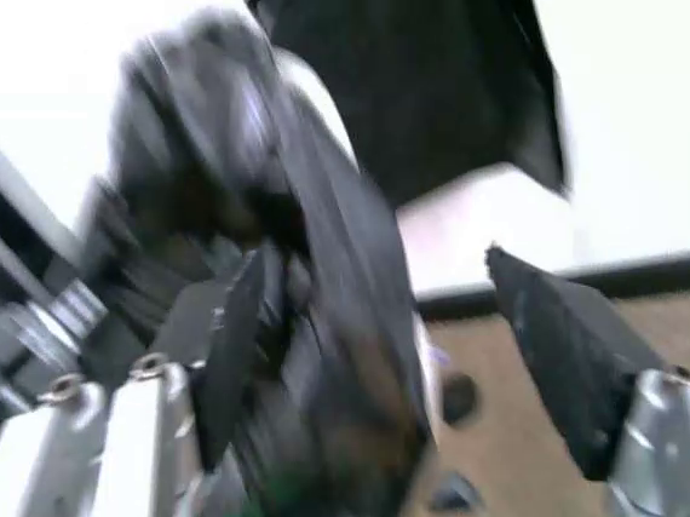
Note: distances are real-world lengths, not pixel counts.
[INFO] est. distance point (567, 68) to point (586, 74): 2 centimeters
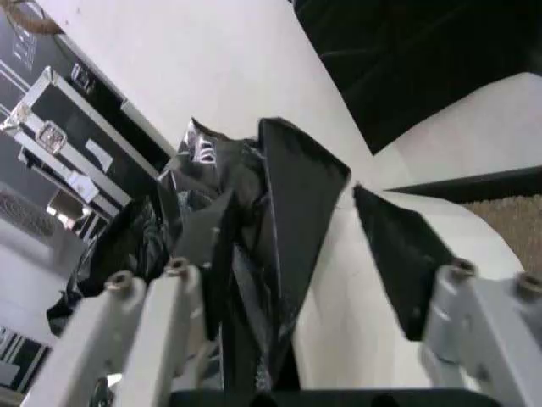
[INFO] est. distance point (216, 50) to point (312, 60): 20 centimeters
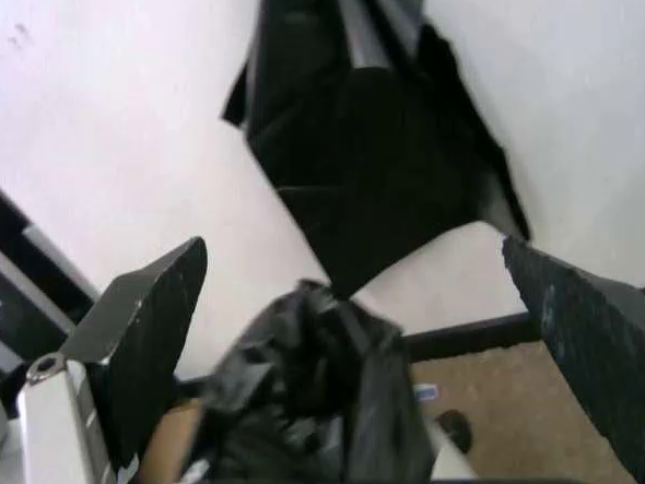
[INFO] est. distance point (356, 175) to point (405, 160): 6 centimeters
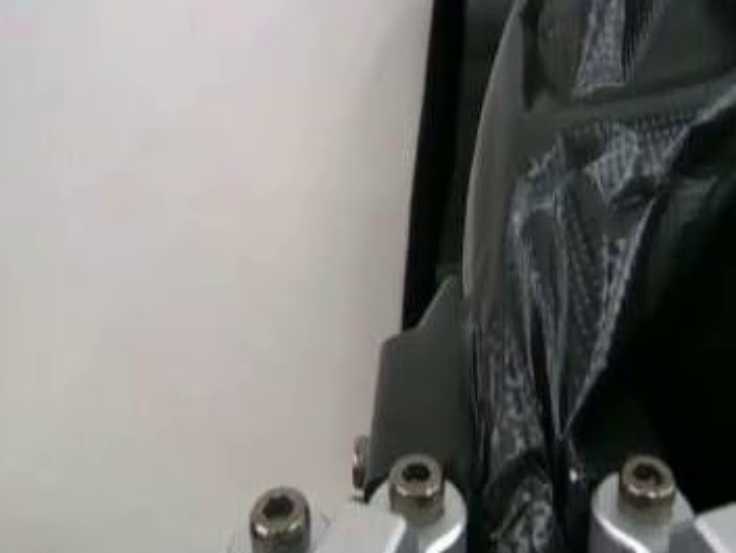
[INFO] est. distance point (199, 69) to point (355, 357): 19 centimeters
